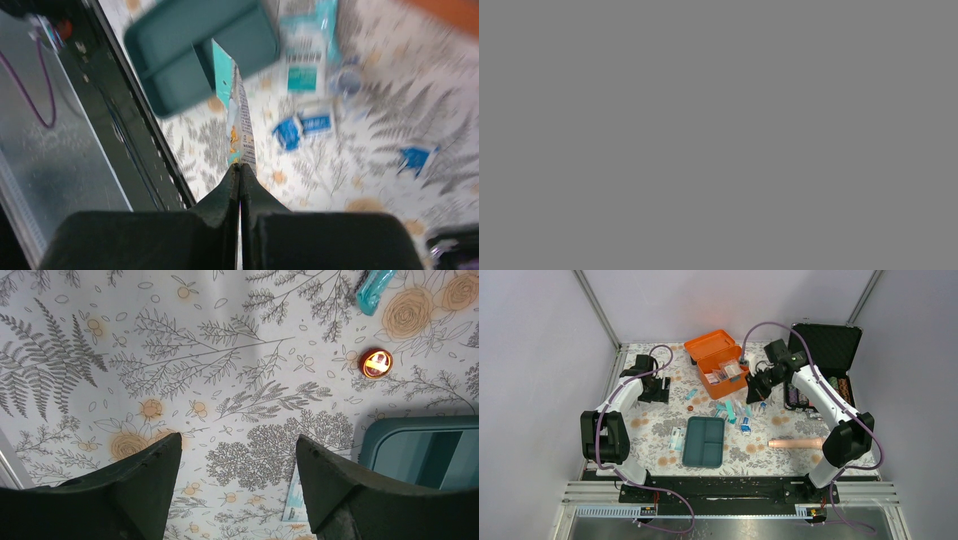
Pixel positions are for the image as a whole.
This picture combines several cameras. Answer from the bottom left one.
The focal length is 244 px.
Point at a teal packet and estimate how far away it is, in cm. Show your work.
Location: (374, 290)
Edge pixels: (364, 282), (382, 292)
Span in the image = √((382 − 364)² + (292 − 282)²) = 21 px
Real span ≈ 1.6 cm
Distance = focal length × real span ÷ span in the image = 244 × 1.6 ÷ 21 = 18.6 cm
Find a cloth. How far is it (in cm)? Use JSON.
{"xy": [237, 445], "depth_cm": 24.7}
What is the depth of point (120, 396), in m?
0.22
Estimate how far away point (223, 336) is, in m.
0.20
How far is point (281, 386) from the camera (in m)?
0.22
